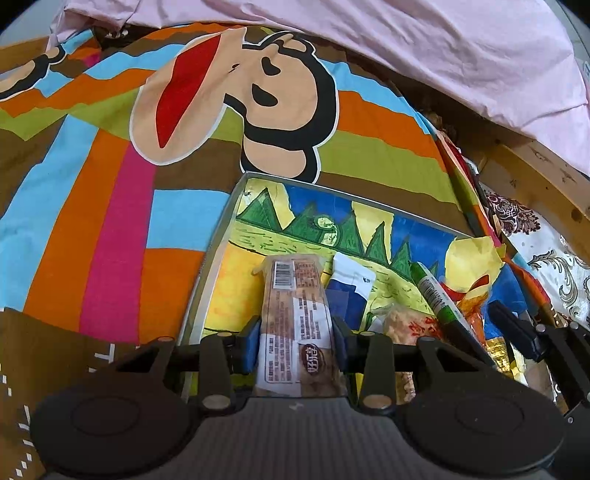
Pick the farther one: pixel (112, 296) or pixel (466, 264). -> pixel (466, 264)
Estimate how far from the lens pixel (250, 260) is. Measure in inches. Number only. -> 9.2
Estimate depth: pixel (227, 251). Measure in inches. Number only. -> 9.1
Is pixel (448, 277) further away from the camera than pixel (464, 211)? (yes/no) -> no
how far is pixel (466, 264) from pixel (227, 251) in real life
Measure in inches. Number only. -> 11.5
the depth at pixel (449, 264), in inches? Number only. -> 12.2
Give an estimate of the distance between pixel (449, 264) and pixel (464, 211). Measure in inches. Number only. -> 5.3
